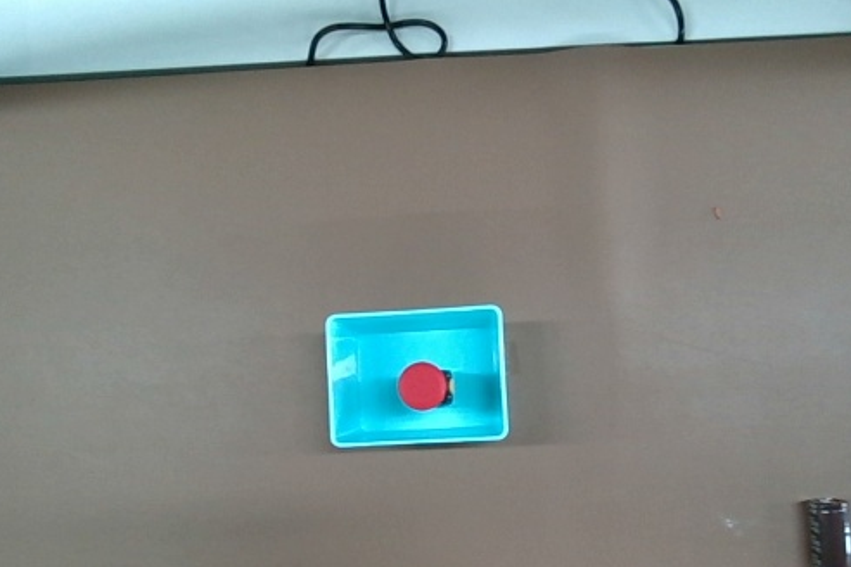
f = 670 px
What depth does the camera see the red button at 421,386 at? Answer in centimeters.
52.8 centimeters.

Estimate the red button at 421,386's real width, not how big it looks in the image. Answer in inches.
1.6 inches.

